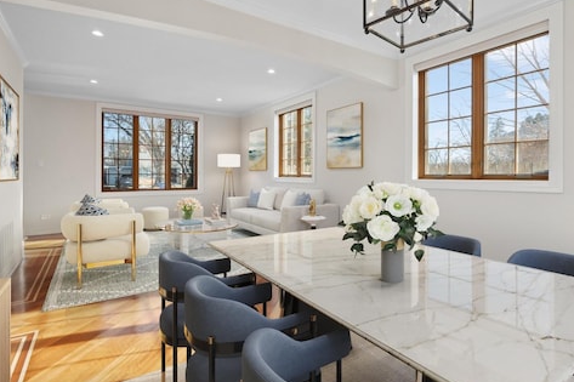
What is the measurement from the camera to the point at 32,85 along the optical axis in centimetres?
560

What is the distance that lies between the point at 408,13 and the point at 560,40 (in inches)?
78.2

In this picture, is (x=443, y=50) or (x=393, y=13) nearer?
(x=393, y=13)

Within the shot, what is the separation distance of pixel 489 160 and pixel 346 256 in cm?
247

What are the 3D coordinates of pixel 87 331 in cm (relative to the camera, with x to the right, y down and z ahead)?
(-150, 105, 252)

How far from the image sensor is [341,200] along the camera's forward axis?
5.20 metres

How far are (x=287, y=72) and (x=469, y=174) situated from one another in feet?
9.37

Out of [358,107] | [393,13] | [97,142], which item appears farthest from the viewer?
[97,142]

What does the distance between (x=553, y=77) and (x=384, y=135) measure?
189 cm

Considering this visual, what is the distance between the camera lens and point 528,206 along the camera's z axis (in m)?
3.00

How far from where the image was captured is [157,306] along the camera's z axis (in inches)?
118

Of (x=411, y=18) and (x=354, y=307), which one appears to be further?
(x=411, y=18)

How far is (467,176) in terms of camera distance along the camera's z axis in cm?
353

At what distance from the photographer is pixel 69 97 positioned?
20.3 feet

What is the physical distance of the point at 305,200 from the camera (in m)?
5.30

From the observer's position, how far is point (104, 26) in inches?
131

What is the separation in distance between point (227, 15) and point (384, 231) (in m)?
2.42

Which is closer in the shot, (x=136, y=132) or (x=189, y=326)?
(x=189, y=326)

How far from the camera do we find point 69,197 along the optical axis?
20.5 feet

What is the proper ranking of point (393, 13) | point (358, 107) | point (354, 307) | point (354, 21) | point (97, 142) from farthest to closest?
point (97, 142)
point (358, 107)
point (354, 21)
point (393, 13)
point (354, 307)

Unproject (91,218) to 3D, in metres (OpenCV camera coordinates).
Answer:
(-2.02, 0.28, 3.39)

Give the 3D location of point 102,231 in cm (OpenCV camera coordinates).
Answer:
(-194, 41, 346)

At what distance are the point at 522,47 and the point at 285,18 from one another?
7.46 ft
